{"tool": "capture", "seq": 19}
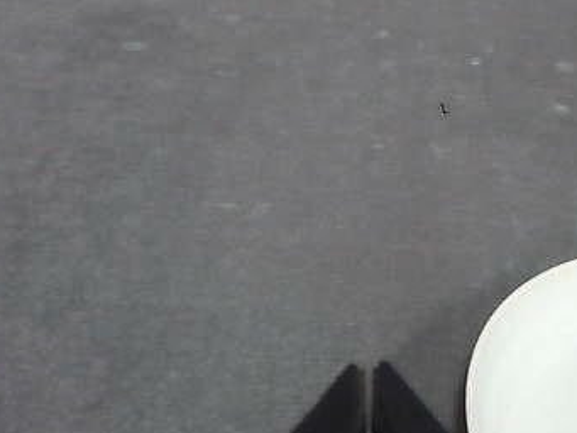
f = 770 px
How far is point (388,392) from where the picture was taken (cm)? 11.4 cm
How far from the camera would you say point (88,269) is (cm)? 33.7 cm
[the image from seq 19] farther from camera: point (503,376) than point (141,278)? no
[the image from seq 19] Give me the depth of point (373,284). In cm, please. 32.9 cm
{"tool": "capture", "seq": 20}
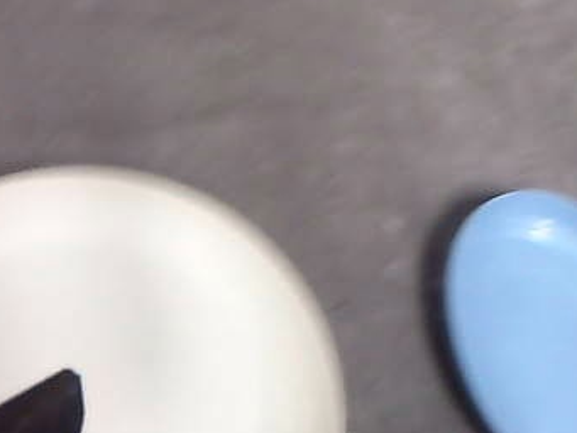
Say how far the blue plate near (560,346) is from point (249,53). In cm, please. 26.1 cm
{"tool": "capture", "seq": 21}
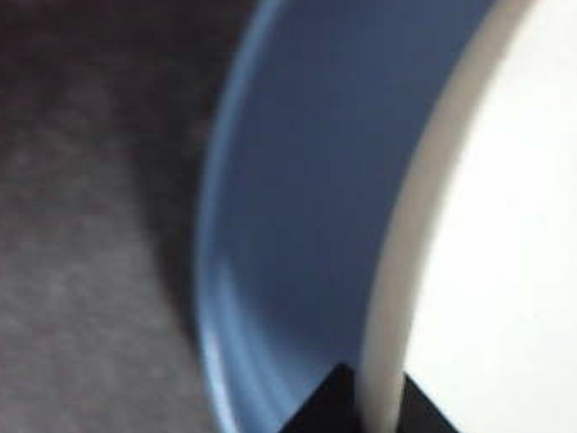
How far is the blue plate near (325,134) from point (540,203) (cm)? 4.7 cm
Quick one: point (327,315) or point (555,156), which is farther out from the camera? point (327,315)
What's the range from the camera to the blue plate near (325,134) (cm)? 16.4 cm
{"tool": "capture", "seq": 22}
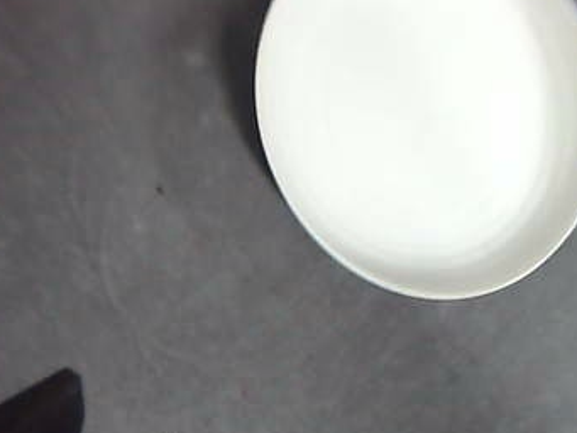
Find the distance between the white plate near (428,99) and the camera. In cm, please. 41.9 cm
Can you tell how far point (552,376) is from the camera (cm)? 43.3 cm
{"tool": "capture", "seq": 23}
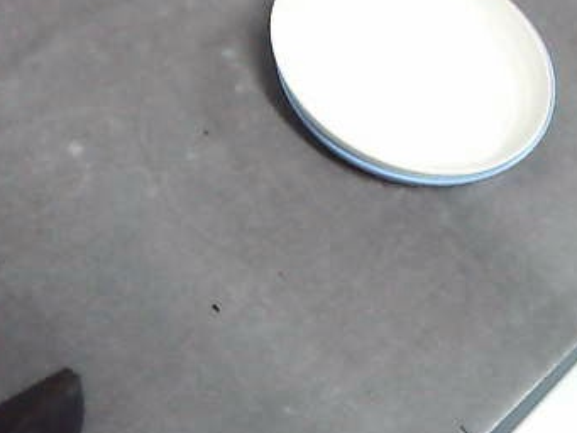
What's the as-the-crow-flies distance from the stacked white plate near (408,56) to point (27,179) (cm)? 26.7 cm
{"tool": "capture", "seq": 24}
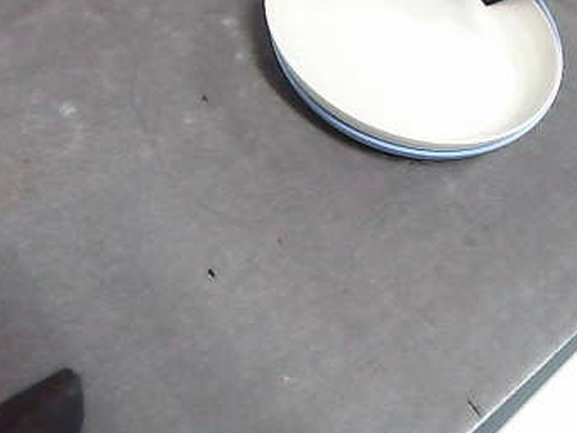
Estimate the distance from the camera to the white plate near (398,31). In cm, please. 52.6 cm
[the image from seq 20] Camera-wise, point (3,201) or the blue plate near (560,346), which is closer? point (3,201)
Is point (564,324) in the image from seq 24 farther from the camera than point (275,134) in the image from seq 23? no
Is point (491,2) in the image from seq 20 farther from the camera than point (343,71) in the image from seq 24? yes
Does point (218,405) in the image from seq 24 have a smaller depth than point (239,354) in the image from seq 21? no
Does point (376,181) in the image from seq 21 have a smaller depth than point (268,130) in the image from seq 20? yes
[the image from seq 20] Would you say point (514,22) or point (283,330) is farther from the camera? point (514,22)
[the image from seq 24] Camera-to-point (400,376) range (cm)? 40.8 cm
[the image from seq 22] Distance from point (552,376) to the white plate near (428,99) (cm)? 17.5 cm
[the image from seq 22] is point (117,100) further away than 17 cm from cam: yes
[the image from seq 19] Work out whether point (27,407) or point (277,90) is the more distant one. point (277,90)
